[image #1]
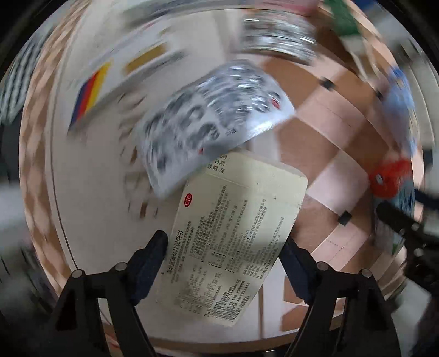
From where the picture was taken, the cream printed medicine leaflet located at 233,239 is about 10 cm away.
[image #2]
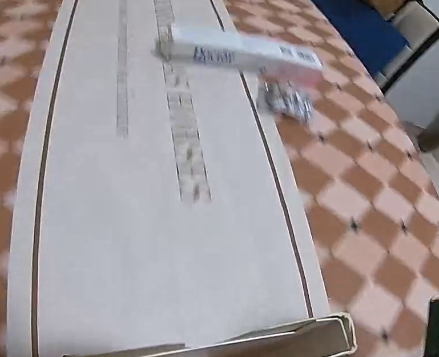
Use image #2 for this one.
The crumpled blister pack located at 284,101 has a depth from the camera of 43 cm.
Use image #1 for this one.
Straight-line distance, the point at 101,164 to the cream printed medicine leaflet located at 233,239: 13 cm.
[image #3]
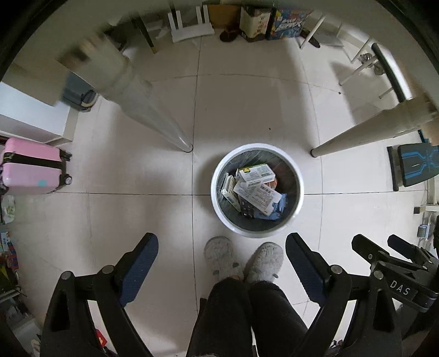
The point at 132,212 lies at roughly 66 cm from the camera.
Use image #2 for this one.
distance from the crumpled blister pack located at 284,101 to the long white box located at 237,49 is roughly 9 cm
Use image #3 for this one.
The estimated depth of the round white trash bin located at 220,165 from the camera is 43 cm.
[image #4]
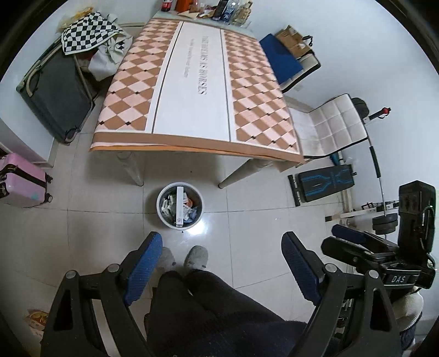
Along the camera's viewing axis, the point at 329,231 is 150 cm out.
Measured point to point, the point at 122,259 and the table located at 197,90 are 99 cm apart.
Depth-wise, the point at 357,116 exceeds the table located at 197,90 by 34 cm.
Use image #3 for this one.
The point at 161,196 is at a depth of 66 cm.
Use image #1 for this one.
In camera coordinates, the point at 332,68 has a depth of 11 cm.
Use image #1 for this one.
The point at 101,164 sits 13 cm from the camera.
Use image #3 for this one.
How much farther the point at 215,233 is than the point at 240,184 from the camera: 16 cm.
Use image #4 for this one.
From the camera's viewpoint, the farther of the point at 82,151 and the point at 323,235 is the point at 323,235.
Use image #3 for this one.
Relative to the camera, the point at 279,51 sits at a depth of 67 cm.
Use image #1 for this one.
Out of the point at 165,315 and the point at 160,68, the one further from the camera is the point at 165,315.
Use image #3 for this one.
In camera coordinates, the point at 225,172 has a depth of 48 cm.
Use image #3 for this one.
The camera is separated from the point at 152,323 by 64 cm.
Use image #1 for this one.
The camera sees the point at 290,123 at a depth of 12 cm.
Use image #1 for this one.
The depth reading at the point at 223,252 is 10 cm.
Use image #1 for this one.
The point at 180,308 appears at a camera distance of 10 cm.
